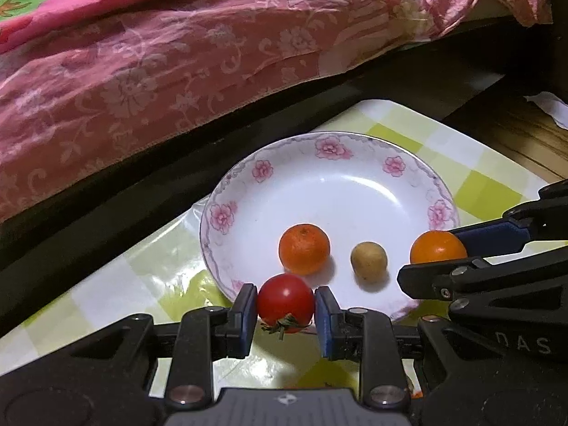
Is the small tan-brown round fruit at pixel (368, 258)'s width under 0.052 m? yes
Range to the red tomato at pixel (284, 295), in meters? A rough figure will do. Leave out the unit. 0.14
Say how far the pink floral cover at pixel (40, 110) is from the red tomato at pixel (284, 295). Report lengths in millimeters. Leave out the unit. 218
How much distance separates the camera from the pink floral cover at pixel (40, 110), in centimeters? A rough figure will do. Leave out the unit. 19
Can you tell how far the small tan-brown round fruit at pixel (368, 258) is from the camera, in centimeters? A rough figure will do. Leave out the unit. 21
